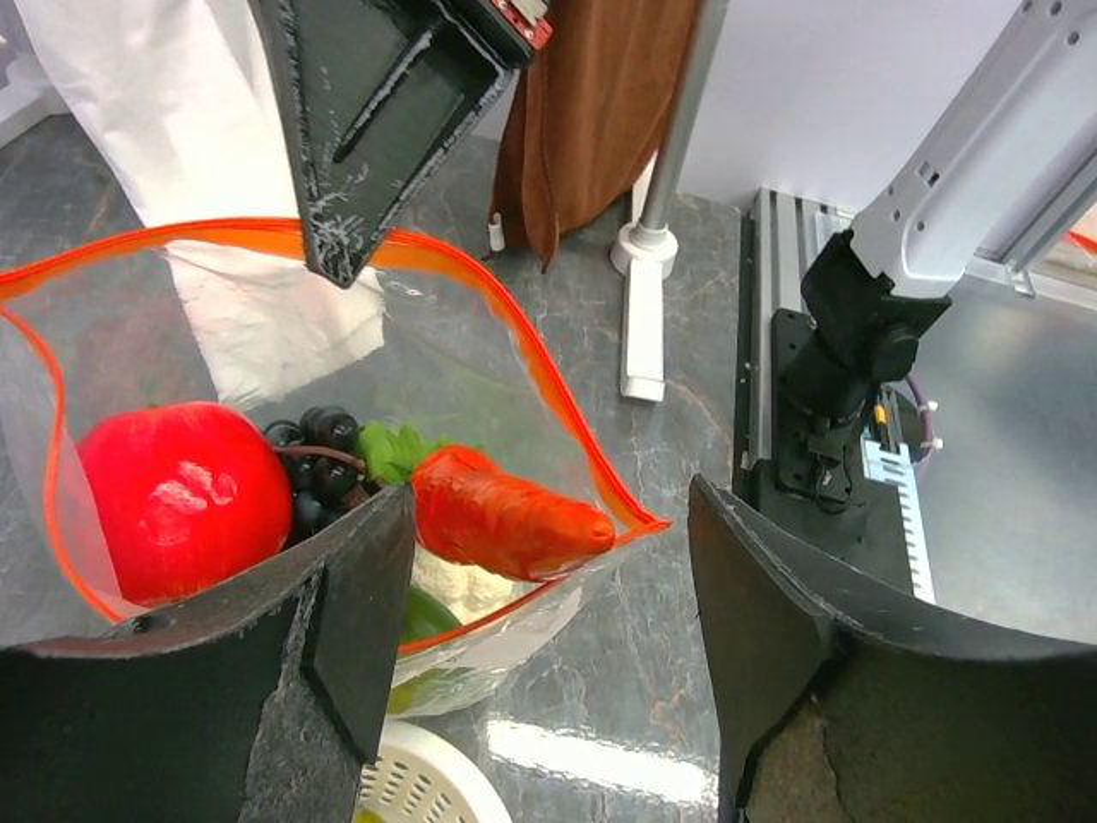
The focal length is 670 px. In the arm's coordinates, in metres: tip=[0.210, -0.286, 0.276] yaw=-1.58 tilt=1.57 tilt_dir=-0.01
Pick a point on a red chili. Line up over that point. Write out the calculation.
Red chili: pixel (485, 518)
Where the gripper would land: (550, 499)
Gap right in the image ≈ -0.014 m
Gap up in the image ≈ 0.008 m (as if seen from straight overhead; perspective puts the point's pixel below the landing spot)
Image right, in the arm's axes = (cos(yaw), sin(yaw)) = (cos(-1.58), sin(-1.58)) = (-0.009, -1.000)
Image up, in the arm's axes = (-sin(yaw), cos(yaw)) = (1.000, -0.009)
Move = gap right * image right + gap up * image up = -0.014 * (-0.009, -1.000) + 0.008 * (1.000, -0.009) = (0.008, 0.014) m
New position = tip + move = (0.210, -0.286) + (0.008, 0.014) = (0.218, -0.272) m
Distance to move = sqrt(0.008^2 + 0.014^2) = 0.016 m
Already lined up (within 0.02 m)? 0.016 < 0.02, so yes
